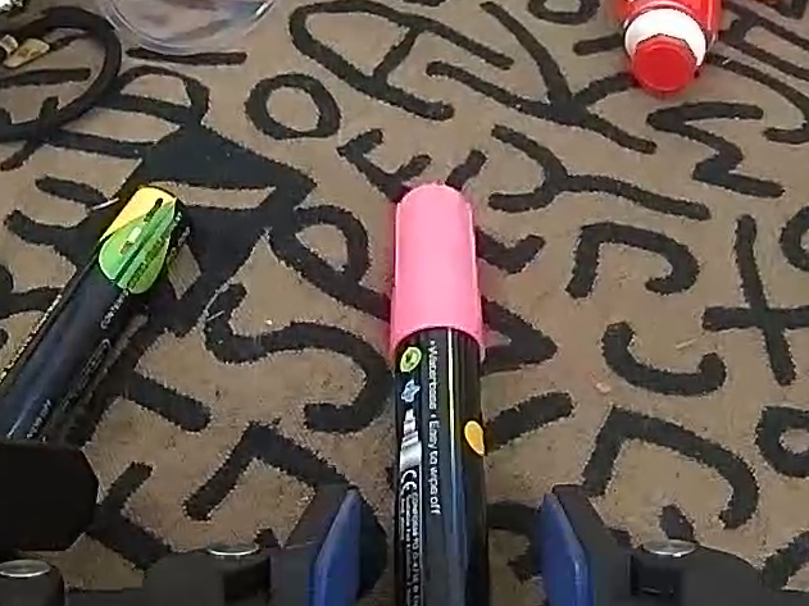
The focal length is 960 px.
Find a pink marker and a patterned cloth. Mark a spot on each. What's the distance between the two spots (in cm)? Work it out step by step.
Pink marker: at (432, 311), depth: about 18.3 cm
Patterned cloth: at (718, 335), depth: about 20.3 cm
Difference across the image: about 6.2 cm
Depth difference = 20.3 - 18.3 = 2.0 cm
Total distance = sqrt(difference across the image^2 + depth difference^2) = sqrt(6.2^2 + 2.0^2) = 6.5 cm
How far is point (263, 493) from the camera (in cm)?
17.1
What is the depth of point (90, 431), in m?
0.177
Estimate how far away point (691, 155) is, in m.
0.242
